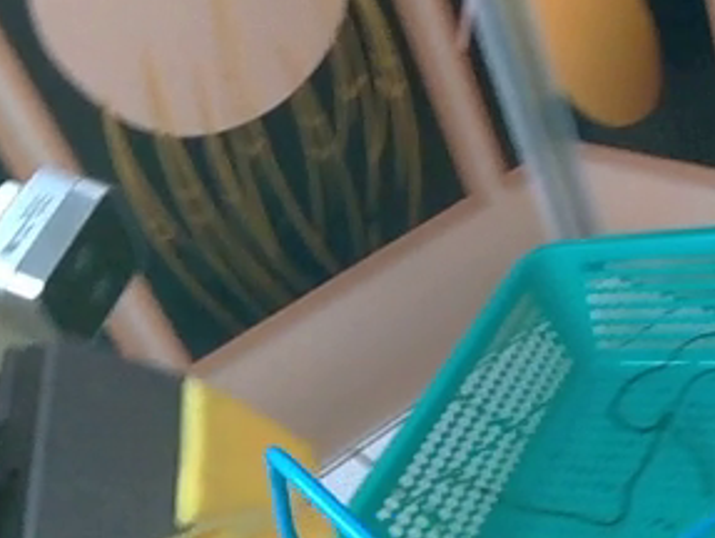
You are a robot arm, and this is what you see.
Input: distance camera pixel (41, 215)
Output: 28.6 cm
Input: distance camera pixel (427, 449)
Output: 65.8 cm
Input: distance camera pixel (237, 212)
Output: 85.0 cm
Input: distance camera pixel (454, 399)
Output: 68.9 cm
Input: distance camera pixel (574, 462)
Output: 71.4 cm
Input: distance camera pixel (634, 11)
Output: 77.5 cm
